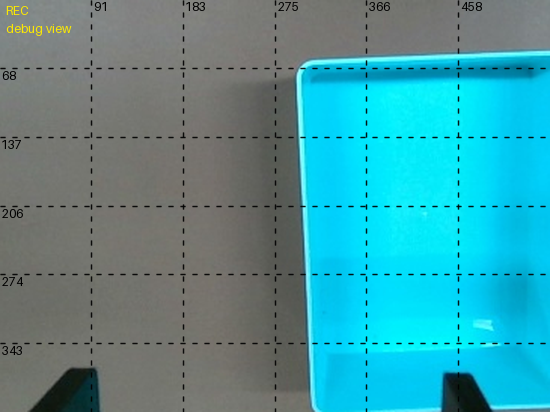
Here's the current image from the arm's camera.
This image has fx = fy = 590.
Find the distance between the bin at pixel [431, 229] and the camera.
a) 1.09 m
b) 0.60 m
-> b
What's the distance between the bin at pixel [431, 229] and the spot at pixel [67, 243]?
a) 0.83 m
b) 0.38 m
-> b
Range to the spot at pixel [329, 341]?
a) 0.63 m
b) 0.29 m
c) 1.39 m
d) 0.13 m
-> a
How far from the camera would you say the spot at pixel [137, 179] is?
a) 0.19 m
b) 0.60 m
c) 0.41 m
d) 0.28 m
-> b
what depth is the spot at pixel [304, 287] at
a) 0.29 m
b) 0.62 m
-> b
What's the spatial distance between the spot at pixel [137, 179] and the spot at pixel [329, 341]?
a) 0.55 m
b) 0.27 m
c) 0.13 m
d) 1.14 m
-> b
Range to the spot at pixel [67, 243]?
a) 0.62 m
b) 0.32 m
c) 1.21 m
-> a
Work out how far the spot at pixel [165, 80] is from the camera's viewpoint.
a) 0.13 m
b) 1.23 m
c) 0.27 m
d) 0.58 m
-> d
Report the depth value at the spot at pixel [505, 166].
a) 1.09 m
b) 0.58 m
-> b
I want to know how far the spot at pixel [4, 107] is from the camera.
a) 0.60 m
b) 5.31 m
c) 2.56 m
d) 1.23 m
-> a
